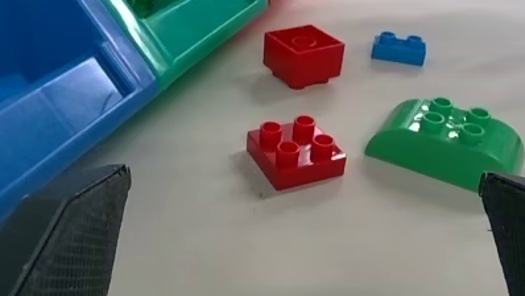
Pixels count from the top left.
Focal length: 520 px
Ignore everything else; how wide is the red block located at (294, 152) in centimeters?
3.2 centimeters
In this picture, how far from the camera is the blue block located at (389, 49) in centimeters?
31.1 centimeters
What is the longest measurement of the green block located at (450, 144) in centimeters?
5.7 centimeters
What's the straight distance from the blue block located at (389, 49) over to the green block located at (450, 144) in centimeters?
11.9 centimeters
